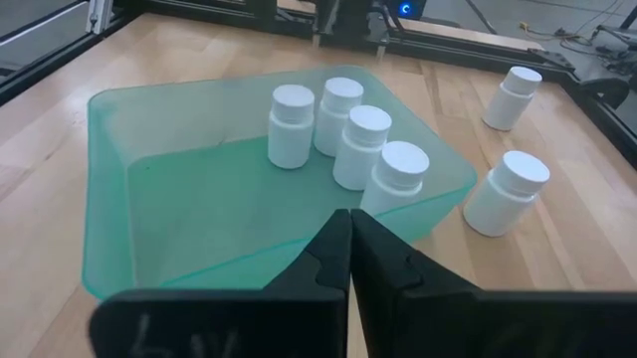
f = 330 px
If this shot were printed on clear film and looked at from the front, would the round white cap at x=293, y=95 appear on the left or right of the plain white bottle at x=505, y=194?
left

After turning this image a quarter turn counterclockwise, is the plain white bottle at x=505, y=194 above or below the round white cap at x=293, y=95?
above

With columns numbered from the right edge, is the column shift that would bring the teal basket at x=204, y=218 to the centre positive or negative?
negative

